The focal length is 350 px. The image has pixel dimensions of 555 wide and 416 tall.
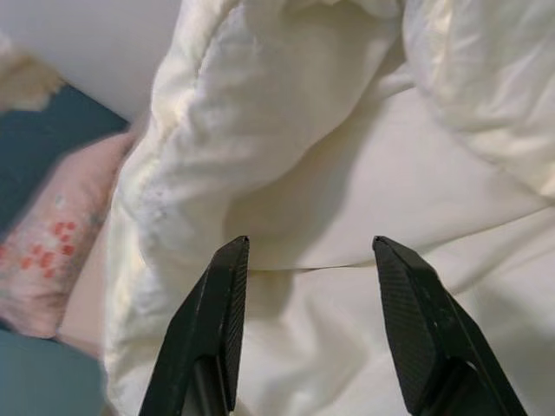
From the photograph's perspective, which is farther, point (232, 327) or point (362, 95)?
point (362, 95)

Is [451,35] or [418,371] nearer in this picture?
[418,371]

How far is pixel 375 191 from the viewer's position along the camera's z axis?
0.196 meters

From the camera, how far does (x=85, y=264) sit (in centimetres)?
100.3

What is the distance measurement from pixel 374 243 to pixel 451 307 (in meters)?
0.037

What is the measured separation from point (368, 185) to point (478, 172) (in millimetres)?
56

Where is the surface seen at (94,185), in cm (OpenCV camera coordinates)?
(-55.4, -5.8, 105.6)

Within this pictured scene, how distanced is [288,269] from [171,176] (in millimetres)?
101

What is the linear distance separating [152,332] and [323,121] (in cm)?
13.6

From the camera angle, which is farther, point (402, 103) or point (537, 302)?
point (402, 103)

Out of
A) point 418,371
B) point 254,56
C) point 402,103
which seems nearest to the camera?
point 418,371

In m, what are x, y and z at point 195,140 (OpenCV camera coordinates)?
(-0.032, -0.024, 0.136)

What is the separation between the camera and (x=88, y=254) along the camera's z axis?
1.017m

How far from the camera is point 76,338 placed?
805 millimetres

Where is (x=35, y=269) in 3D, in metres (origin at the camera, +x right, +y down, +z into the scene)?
(-0.672, 0.181, 0.966)

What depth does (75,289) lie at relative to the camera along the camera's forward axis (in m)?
0.980

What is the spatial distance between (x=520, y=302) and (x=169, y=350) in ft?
0.467

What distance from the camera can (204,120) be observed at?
13.4cm

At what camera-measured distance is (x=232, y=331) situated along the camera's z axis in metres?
0.080

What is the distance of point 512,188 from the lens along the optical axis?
0.158m

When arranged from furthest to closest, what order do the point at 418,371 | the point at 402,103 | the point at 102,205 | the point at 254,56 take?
the point at 102,205 → the point at 402,103 → the point at 254,56 → the point at 418,371

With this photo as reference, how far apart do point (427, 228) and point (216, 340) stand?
0.136m

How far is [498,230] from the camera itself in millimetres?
158
